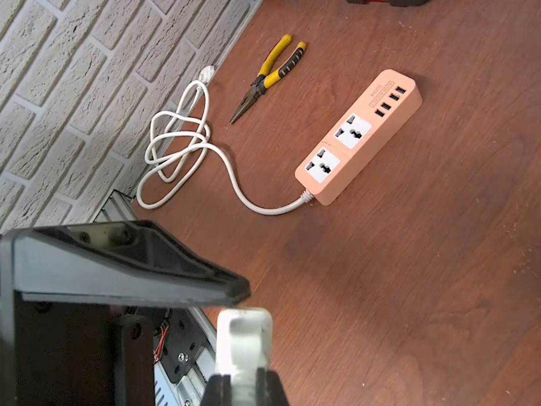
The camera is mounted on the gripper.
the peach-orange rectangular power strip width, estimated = 0.056 metres.
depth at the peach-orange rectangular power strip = 0.386 metres.
